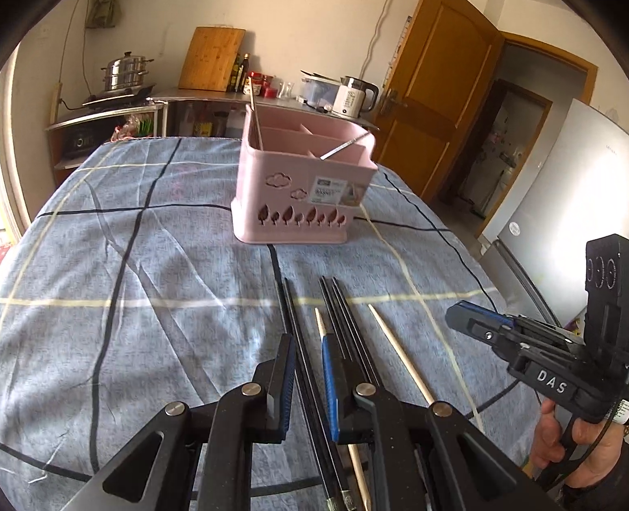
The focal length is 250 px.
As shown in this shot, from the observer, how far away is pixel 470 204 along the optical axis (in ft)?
10.322

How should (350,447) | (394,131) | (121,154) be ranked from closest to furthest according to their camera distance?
(350,447) → (121,154) → (394,131)

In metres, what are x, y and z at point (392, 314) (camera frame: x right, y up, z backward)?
(0.085, -0.063, -0.256)

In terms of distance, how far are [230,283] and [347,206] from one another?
16.2cm

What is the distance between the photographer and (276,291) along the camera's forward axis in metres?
0.238

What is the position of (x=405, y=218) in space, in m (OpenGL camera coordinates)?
(0.171, 0.071, -0.447)

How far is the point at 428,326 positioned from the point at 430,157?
170.6 centimetres

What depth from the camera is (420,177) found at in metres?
1.703

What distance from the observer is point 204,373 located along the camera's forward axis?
157 millimetres

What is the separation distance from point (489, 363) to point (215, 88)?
1.669 metres

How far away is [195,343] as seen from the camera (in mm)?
172

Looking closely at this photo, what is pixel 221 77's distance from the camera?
112.6 cm

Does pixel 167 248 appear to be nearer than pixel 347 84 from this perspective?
Yes

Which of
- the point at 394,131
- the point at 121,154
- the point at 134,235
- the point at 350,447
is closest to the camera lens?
the point at 350,447

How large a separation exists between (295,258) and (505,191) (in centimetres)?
296.7

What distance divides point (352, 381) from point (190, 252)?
0.218 meters

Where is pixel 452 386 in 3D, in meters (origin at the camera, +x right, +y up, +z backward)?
(0.144, -0.131, -0.203)

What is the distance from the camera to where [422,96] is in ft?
4.046

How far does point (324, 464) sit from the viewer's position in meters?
0.129

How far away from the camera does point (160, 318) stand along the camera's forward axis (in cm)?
17.5

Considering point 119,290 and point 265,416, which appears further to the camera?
point 119,290

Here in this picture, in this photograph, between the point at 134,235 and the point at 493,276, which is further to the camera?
the point at 493,276
